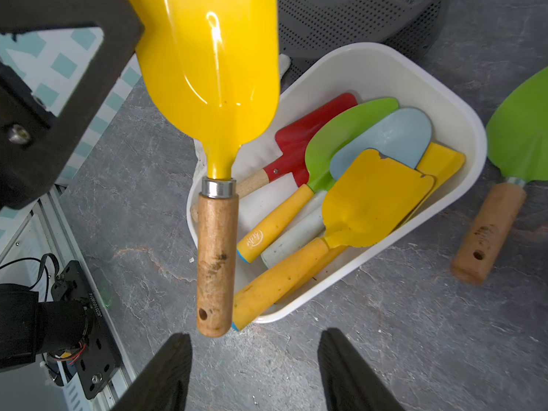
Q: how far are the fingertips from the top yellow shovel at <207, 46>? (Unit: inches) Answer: 4.6 inches.
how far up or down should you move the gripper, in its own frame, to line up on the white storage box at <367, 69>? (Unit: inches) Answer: Up by 3.7 inches.
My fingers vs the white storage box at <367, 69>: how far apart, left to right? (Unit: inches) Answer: Right by 4.1 inches.
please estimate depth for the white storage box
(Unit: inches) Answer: 9.2 inches.
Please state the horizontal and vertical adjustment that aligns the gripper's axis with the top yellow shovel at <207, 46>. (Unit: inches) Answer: Left by 0.8 inches / up by 3.9 inches.
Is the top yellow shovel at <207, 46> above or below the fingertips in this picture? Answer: Above.
